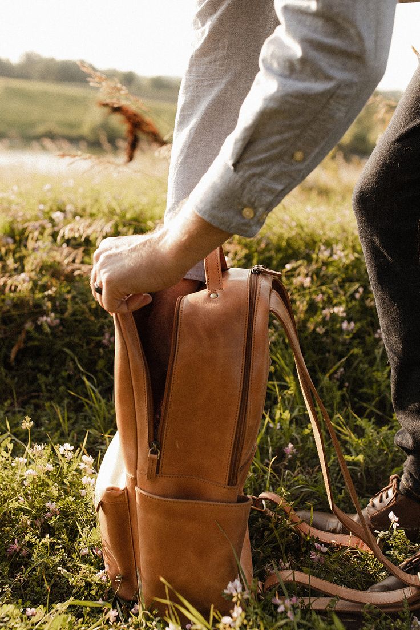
**Question:** I'm wondering how far the shirt cuff @ [231, 200] is from the leather front panel @ [206, 382]. Answer in cm.
**Answer:** 27.5 centimeters

**Question:** What's the distance between the spot at [362, 24] and the backpack zipper @ [246, 374] (cm)?
**Answer:** 47.6 centimeters

**Question:** Is the spot at [83, 517] more than 100 centimeters from where the picture was taken? (yes/no)
**Answer:** Yes

**Question:** Find the distance between the shirt cuff @ [231, 200] and the camera. Answer in cm.
**Answer:** 103.8 centimeters

**Question:** Tell me the distance between the camera and the backpack zipper @ [246, 374]. Answer in cm.
**Answer:** 117.8 centimeters

**Question:** What's the camera's distance to the leather front panel @ [206, 382] (cm)?
**Answer:** 118.1 centimeters

**Question:** Taking the spot at [362, 24] as the reference, how far behind it is the spot at [380, 215] in depth (cm)?
**Answer:** 35.4 centimeters

**Question:** Depth reading at the spot at [128, 327] (cm)?
**Answer:** 118.1 centimeters

